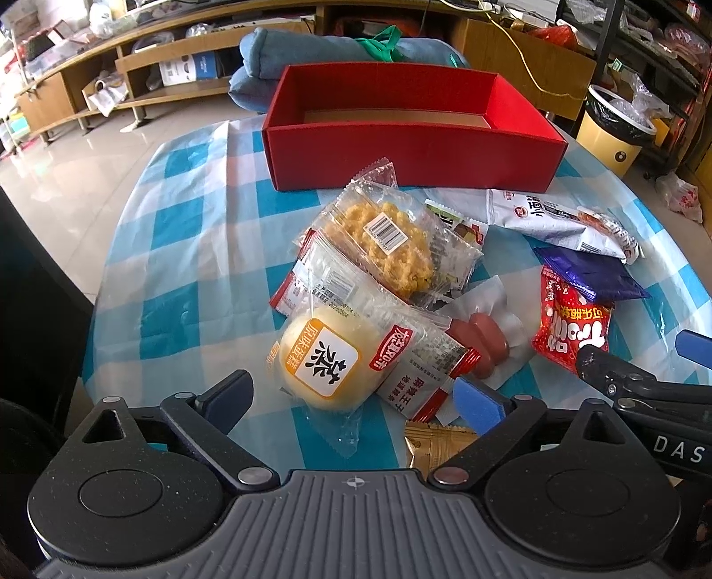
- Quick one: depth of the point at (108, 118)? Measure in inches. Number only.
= 39
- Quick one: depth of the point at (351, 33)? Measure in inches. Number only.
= 29
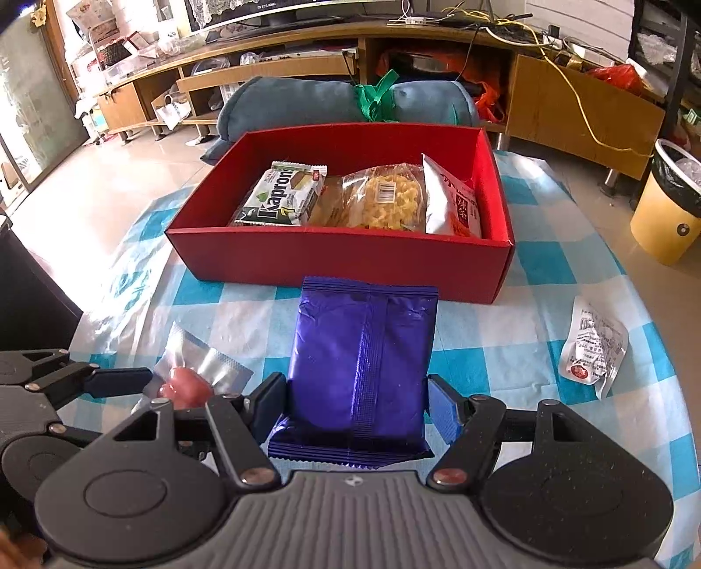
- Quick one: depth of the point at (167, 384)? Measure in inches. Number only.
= 7
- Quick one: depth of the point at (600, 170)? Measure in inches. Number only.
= 32
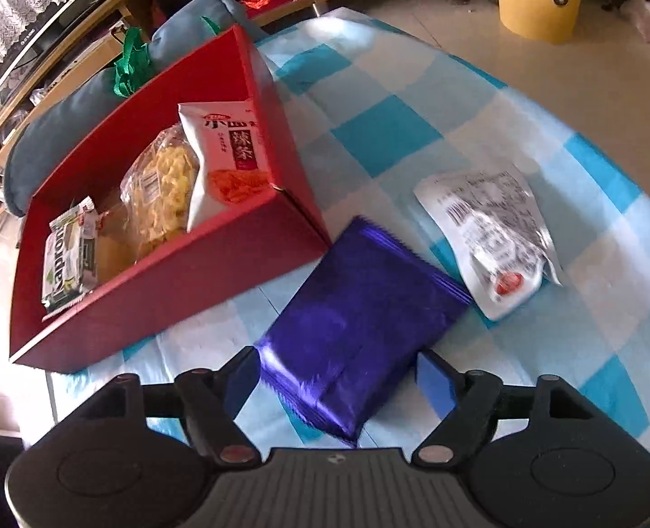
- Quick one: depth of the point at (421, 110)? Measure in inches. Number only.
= 8
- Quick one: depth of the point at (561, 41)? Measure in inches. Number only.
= 20
